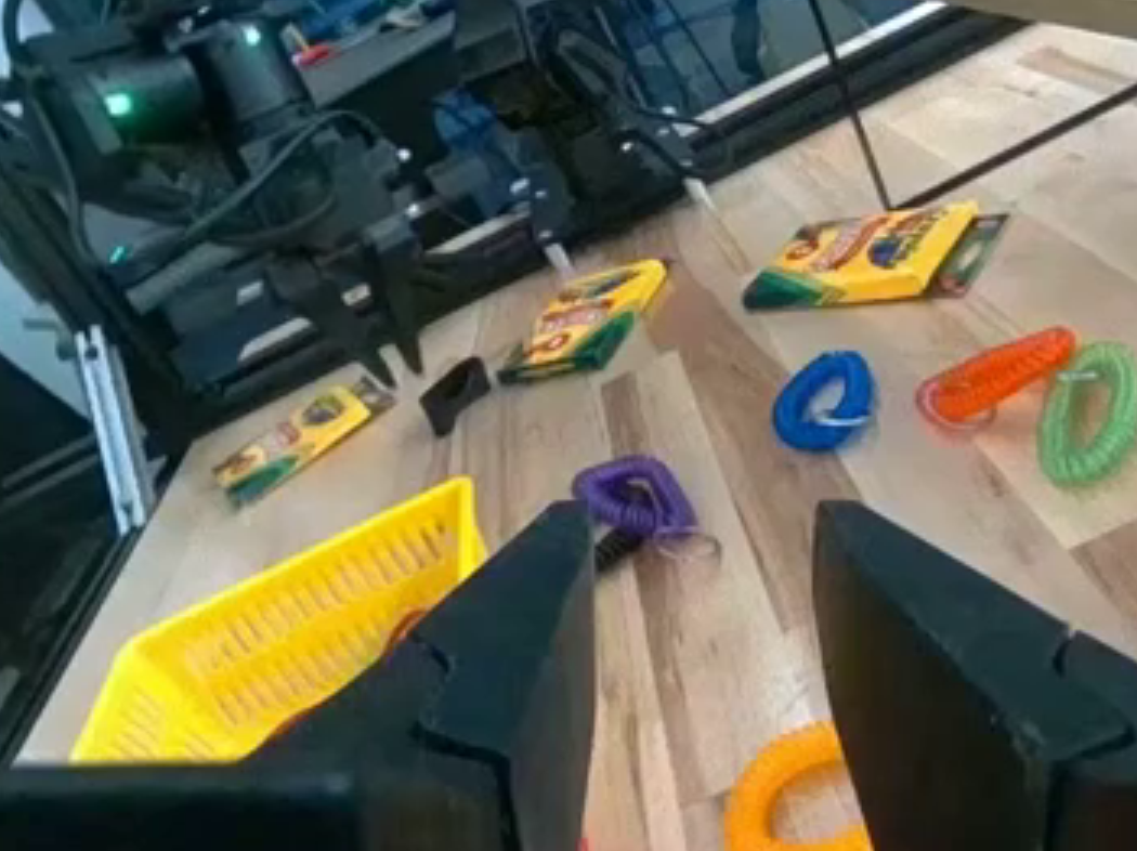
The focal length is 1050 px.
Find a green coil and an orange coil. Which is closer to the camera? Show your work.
Green coil: pixel (1073, 466), depth ≈ 32.8 cm
Orange coil: pixel (1008, 368), depth ≈ 37.9 cm
Compare the depths: 32.8 < 37.9
Closer: green coil
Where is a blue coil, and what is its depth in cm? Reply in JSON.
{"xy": [813, 433], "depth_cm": 40.6}
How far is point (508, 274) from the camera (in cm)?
75.3
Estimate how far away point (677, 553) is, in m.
0.39
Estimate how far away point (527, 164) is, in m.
0.75
